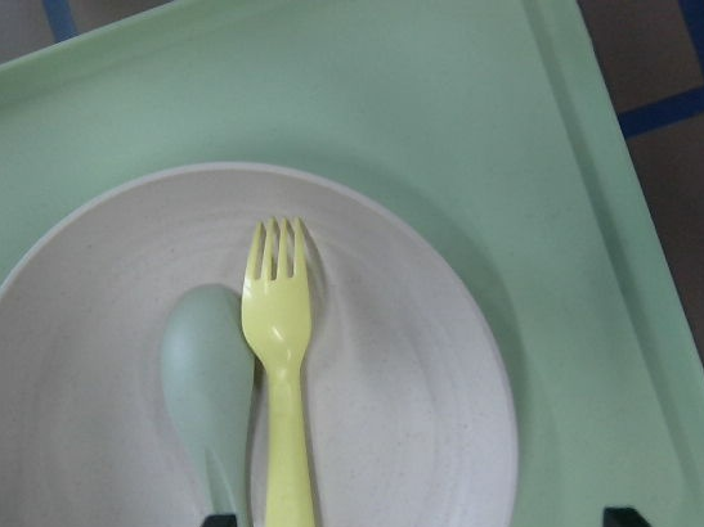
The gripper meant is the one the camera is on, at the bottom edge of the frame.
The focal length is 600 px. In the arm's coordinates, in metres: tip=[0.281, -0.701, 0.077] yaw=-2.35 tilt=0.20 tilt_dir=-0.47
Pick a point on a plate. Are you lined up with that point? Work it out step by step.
Plate: at (84, 504)
Where the gripper would land: (416, 474)
Error right in the picture ≈ -0.132 m
Error up in the picture ≈ -0.010 m
Picture right, in the arm's axes = (cos(yaw), sin(yaw)) = (cos(-2.35), sin(-2.35)) = (-0.703, -0.711)
Picture up, in the arm's axes = (-sin(yaw), cos(yaw)) = (0.711, -0.703)
Move = error right × picture right + error up × picture up = -0.132 × (-0.703, -0.711) + (-0.010) × (0.711, -0.703) = (0.086, 0.101) m
Goal = tip + move = (0.281, -0.701) + (0.086, 0.101) = (0.367, -0.600) m
Length of the move = √(0.086² + 0.101²) = 0.133 m
Lined up (within 0.02 m)? 0.133 ≥ 0.02, so no
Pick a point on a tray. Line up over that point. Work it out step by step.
Tray: at (460, 112)
Where the gripper would land: (416, 474)
Error right in the picture ≈ 0.021 m
Error up in the picture ≈ 0.141 m
Picture right, in the arm's axes = (cos(yaw), sin(yaw)) = (cos(-2.35), sin(-2.35)) = (-0.703, -0.711)
Picture up, in the arm's axes = (-sin(yaw), cos(yaw)) = (0.711, -0.703)
Move = error right × picture right + error up × picture up = 0.021 × (-0.703, -0.711) + 0.141 × (0.711, -0.703) = (0.085, -0.114) m
Goal = tip + move = (0.281, -0.701) + (0.085, -0.114) = (0.366, -0.815) m
Length of the move = √(0.085² + (-0.114)²) = 0.142 m
Already lined up (within 0.02 m)? 0.142 ≥ 0.02, so no
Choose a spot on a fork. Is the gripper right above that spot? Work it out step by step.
Fork: at (276, 314)
Where the gripper would land: (416, 474)
Error right in the picture ≈ -0.050 m
Error up in the picture ≈ 0.062 m
Picture right, in the arm's axes = (cos(yaw), sin(yaw)) = (cos(-2.35), sin(-2.35)) = (-0.703, -0.711)
Picture up, in the arm's axes = (-sin(yaw), cos(yaw)) = (0.711, -0.703)
Move = error right × picture right + error up × picture up = -0.050 × (-0.703, -0.711) + 0.062 × (0.711, -0.703) = (0.079, -0.008) m
Goal = tip + move = (0.281, -0.701) + (0.079, -0.008) = (0.360, -0.709) m
Length of the move = √(0.079² + (-0.008)²) = 0.079 m
Lined up (within 0.02 m)? 0.079 ≥ 0.02, so no
